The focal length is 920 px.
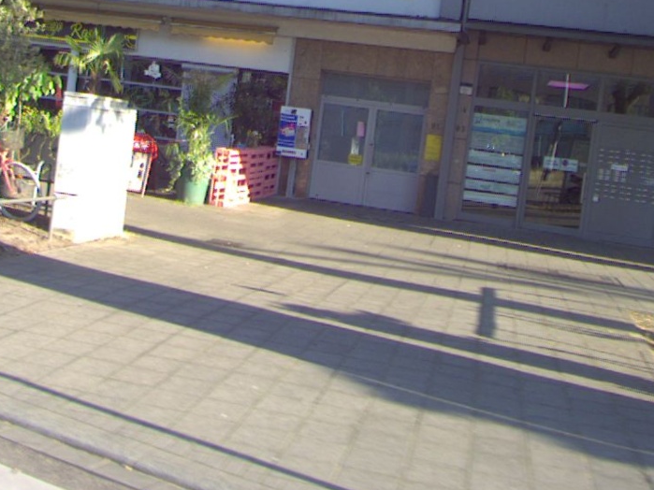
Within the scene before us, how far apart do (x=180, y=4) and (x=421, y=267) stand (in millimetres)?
9321

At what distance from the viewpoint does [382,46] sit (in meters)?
19.5

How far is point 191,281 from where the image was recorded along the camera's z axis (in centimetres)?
893

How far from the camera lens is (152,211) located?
1473 centimetres

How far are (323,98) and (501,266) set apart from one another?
312 inches

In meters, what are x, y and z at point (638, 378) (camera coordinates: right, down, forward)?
(2.34, 0.95, 7.37)

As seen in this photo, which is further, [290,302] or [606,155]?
[606,155]

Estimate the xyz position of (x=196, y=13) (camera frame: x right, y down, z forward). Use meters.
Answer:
(-2.91, -4.93, 19.92)

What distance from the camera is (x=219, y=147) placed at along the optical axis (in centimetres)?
2063

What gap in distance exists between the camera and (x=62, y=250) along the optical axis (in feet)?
31.6

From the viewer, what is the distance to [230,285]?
8.92 m

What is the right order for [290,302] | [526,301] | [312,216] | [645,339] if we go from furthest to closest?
[312,216]
[526,301]
[645,339]
[290,302]

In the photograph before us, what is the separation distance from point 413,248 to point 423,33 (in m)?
5.99

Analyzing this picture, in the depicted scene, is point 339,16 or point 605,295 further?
point 339,16

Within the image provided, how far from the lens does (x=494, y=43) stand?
1917 centimetres

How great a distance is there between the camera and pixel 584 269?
1444 centimetres

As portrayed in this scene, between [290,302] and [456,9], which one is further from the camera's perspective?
[456,9]

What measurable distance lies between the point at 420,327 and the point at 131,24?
46.0 feet

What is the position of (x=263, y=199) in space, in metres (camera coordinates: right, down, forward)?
(-1.31, -0.89, 18.78)

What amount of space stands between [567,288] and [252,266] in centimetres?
414

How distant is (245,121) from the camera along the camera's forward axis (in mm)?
19759

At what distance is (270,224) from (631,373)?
27.7ft

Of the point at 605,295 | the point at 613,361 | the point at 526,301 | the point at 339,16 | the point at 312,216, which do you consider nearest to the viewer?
the point at 613,361
